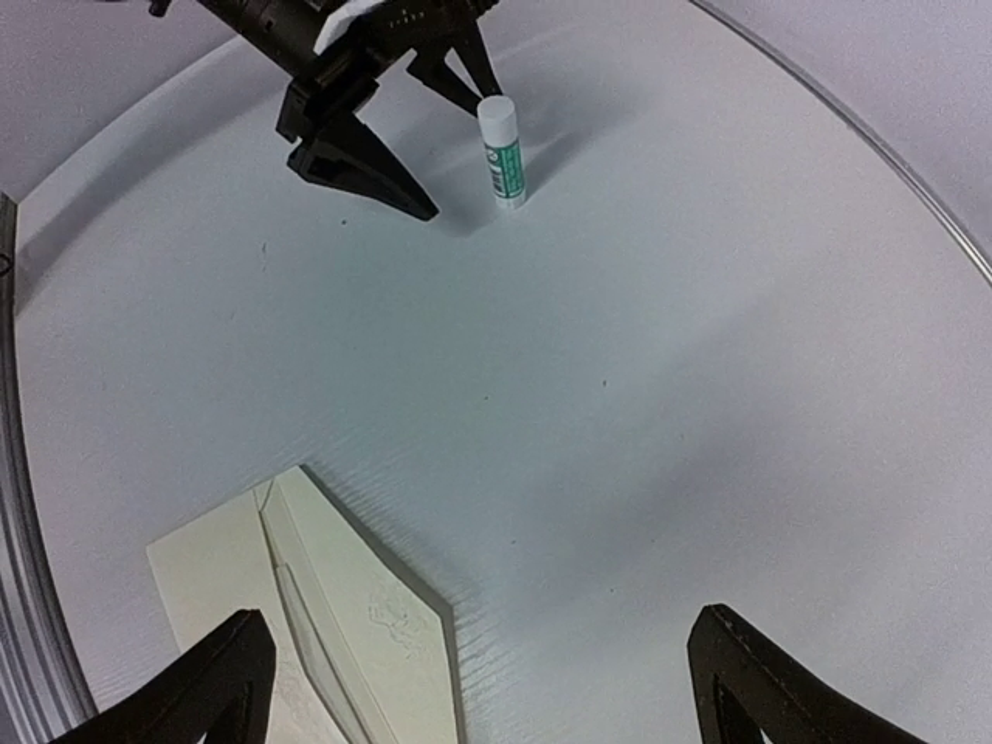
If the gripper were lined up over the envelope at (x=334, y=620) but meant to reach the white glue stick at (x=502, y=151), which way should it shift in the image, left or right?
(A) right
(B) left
A
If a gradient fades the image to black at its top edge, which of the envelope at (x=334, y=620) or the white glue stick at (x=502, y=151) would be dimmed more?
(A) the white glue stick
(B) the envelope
A
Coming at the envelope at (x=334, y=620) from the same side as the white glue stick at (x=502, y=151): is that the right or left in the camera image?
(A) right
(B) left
A
